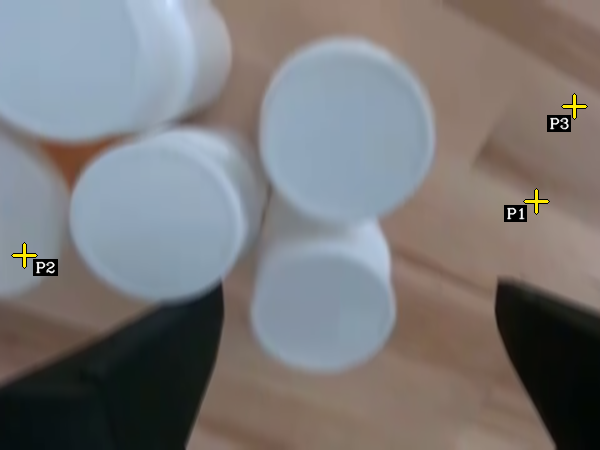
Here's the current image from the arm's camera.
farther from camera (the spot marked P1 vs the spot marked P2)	the spot marked P1
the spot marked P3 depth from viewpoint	144 mm
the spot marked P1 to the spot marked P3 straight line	38 mm
